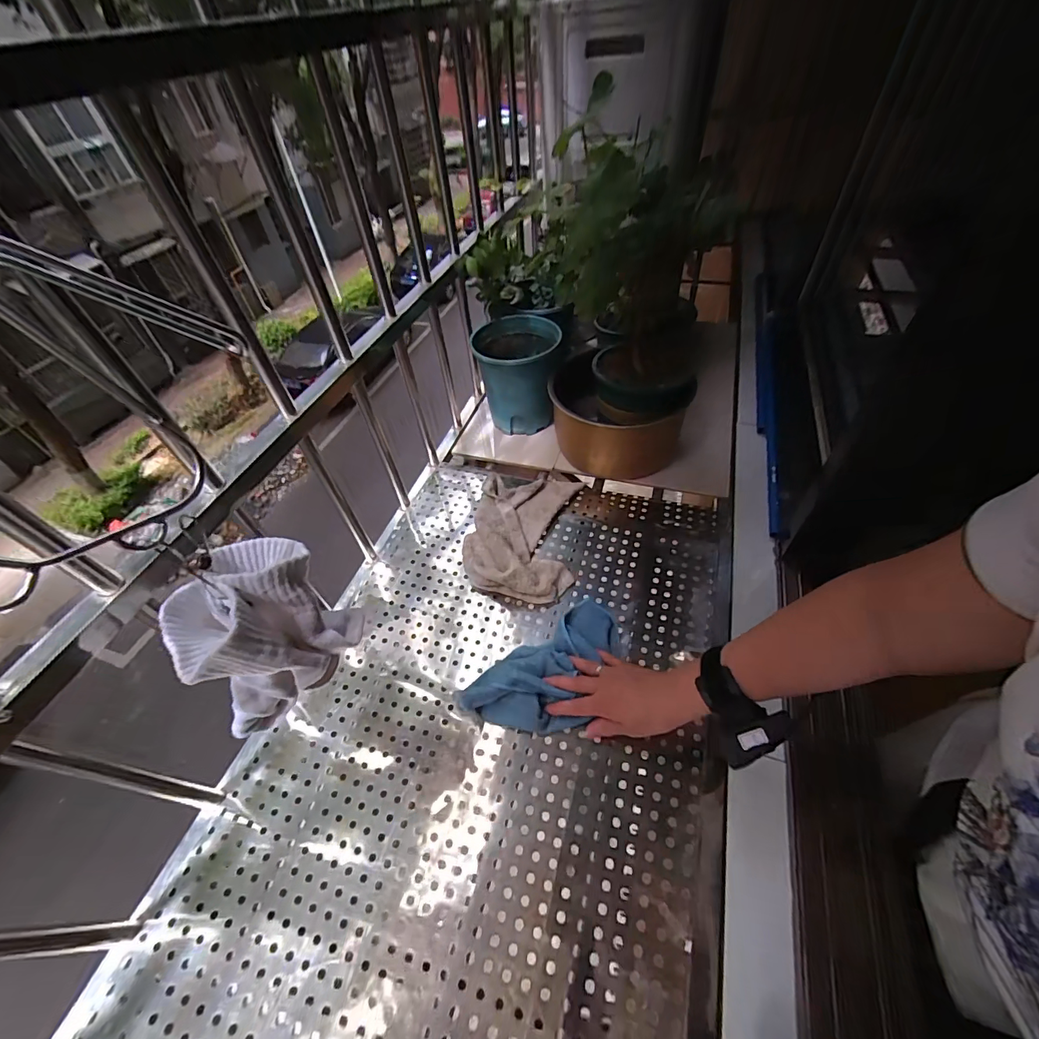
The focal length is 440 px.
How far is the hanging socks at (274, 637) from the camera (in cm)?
30.4
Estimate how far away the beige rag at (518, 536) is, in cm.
68.5
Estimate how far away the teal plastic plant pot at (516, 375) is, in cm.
83.6
